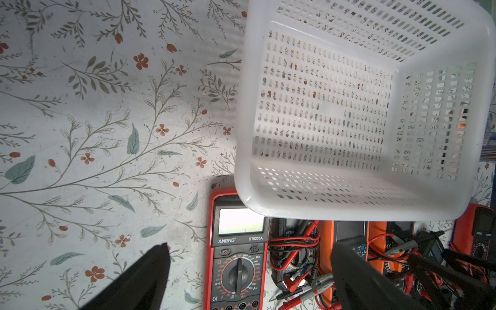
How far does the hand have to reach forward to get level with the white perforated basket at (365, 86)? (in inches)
11 inches.

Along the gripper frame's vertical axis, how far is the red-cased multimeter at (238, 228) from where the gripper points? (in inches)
4 inches down.

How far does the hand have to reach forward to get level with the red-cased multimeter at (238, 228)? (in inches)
4 inches.

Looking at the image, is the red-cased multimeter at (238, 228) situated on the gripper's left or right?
Left.

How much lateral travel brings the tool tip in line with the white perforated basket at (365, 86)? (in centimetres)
21 centimetres right.

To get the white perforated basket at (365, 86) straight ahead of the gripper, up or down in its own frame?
Up.

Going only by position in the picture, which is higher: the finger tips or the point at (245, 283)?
The finger tips.

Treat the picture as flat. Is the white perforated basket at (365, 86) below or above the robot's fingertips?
Above.

